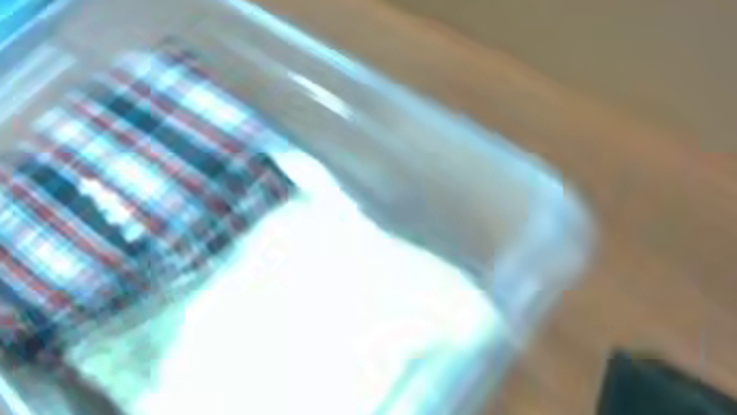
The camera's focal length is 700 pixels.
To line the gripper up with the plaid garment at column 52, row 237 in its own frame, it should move 14.4 cm left and 17.1 cm down.
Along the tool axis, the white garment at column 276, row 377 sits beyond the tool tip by 24.8 cm.
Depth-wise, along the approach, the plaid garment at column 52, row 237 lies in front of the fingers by 29.0 cm.
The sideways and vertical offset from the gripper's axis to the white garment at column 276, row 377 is 0.5 cm left and 24.3 cm down.
